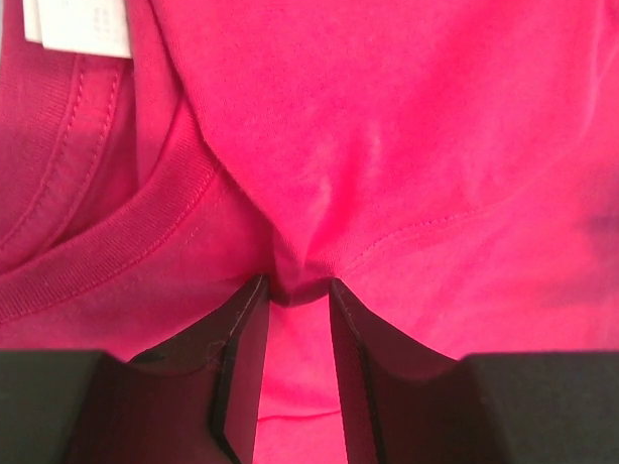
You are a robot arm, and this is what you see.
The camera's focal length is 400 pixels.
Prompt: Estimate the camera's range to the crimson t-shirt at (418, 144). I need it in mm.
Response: 136

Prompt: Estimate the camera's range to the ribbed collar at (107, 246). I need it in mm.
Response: 117

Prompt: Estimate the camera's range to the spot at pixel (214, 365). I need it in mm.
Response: 68

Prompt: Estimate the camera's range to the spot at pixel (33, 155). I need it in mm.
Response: 102

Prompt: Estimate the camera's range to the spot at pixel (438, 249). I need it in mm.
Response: 179

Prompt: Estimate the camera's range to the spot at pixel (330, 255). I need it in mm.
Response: 143

